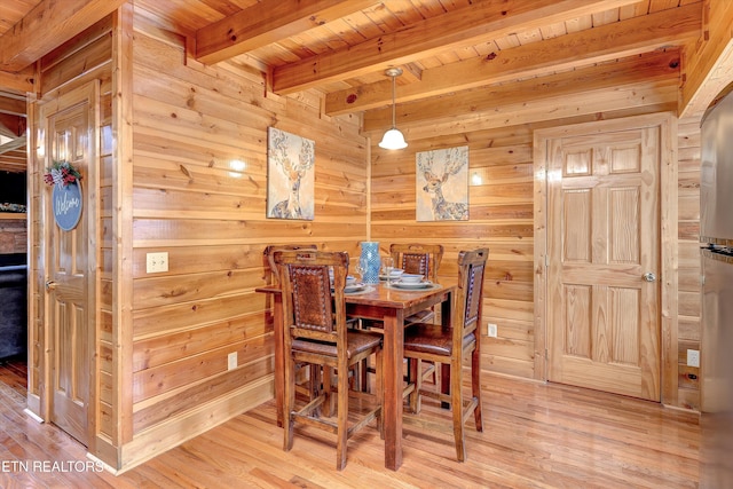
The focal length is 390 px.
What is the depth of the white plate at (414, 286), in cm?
247.3
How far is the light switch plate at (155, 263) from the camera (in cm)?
231.6
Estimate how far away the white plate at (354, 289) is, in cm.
232.8
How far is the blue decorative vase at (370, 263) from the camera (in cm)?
259.4
